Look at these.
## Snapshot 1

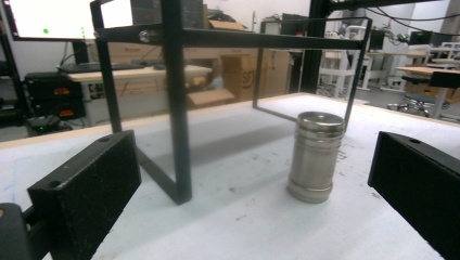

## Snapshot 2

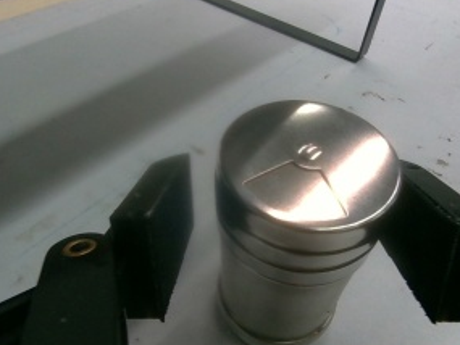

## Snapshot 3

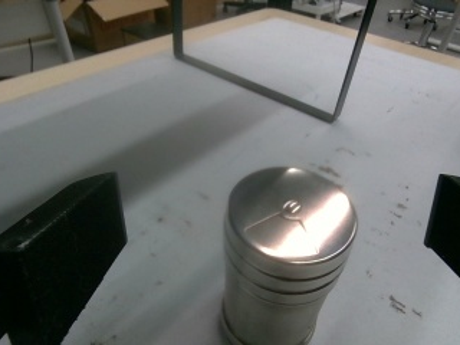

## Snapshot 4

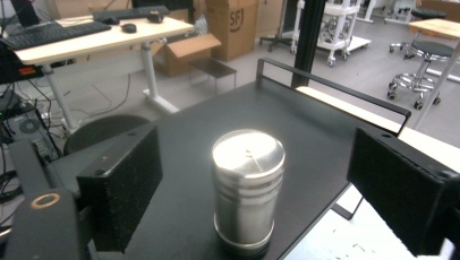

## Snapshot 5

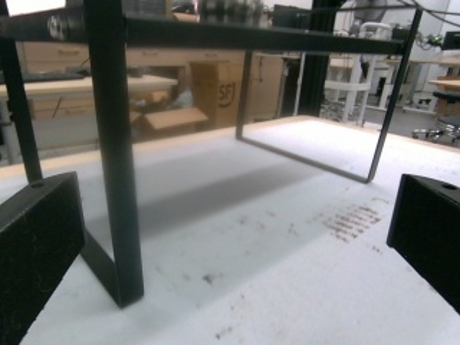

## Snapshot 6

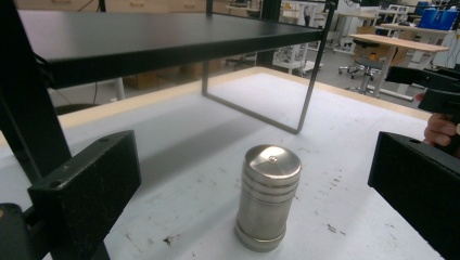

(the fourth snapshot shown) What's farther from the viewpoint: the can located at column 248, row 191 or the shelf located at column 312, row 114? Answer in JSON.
{"value": "shelf"}

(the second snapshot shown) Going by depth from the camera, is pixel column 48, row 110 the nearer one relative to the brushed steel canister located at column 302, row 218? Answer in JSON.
{"value": false}

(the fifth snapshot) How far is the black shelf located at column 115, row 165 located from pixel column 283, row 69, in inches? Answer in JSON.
{"value_in": 131.7}

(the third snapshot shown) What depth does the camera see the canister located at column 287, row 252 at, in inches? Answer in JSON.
{"value_in": 3.3}

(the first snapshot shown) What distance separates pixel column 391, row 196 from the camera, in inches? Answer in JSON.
{"value_in": 3.2}

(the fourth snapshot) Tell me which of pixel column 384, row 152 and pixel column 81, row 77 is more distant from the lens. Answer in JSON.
{"value": "pixel column 81, row 77"}

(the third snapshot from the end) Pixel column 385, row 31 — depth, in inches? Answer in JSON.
{"value_in": 144.7}

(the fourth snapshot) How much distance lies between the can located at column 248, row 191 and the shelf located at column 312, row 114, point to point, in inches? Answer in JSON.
{"value_in": 8.4}

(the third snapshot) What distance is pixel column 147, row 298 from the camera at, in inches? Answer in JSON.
{"value_in": 6.1}

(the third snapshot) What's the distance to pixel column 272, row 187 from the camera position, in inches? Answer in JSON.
{"value_in": 4.0}

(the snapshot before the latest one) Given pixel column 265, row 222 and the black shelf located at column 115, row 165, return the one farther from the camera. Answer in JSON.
{"value": "pixel column 265, row 222"}

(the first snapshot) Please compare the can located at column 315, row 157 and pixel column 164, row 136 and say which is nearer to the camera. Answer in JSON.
{"value": "can located at column 315, row 157"}

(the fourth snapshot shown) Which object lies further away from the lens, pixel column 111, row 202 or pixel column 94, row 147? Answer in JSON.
{"value": "pixel column 94, row 147"}

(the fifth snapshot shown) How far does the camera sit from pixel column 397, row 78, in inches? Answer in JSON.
{"value_in": 13.1}

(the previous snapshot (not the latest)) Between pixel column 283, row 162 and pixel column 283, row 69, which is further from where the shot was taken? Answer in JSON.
{"value": "pixel column 283, row 69"}

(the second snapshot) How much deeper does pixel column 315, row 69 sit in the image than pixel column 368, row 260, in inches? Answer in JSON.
{"value_in": 3.9}

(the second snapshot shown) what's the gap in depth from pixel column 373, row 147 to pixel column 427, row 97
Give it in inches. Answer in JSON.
{"value_in": 6.3}

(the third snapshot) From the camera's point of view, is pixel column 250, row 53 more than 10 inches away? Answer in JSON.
{"value": true}

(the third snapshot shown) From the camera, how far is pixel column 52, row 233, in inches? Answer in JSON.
{"value_in": 2.5}

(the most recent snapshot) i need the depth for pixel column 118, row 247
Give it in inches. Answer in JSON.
{"value_in": 7.3}

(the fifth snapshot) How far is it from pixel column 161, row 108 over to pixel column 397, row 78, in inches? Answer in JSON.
{"value_in": 88.2}

